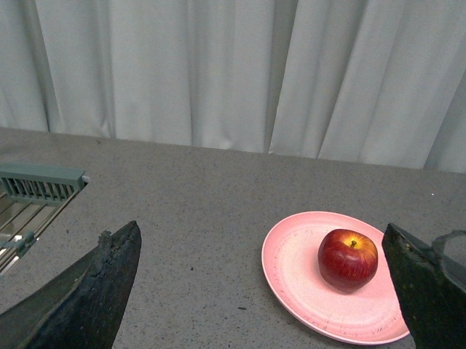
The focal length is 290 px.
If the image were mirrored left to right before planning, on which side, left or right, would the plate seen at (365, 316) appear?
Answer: left
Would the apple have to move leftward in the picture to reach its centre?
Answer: yes
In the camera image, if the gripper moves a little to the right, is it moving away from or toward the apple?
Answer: toward
